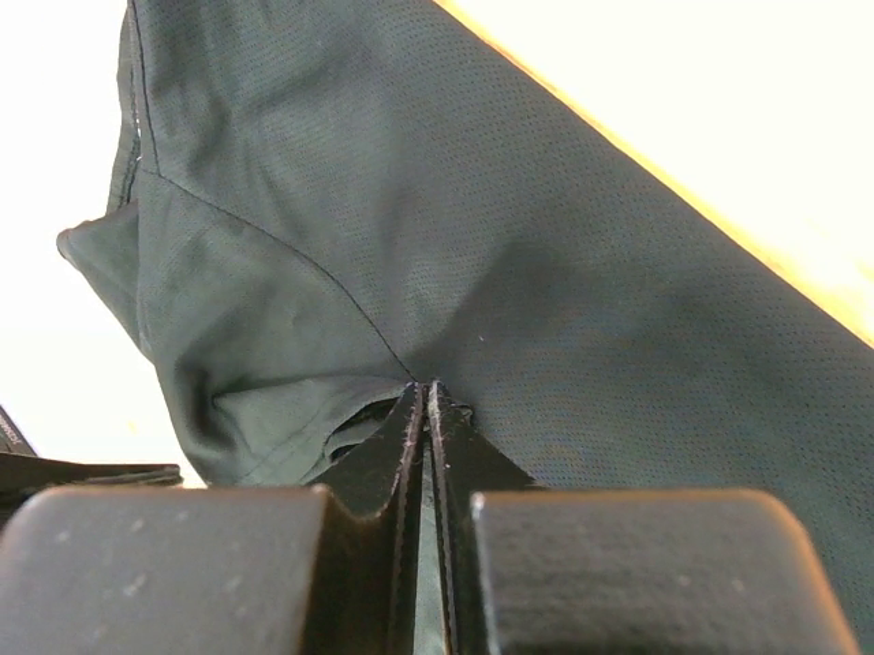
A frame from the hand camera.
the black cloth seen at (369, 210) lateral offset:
left by 19 mm
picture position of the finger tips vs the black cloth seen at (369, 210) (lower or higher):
lower
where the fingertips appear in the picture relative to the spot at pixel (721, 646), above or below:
above
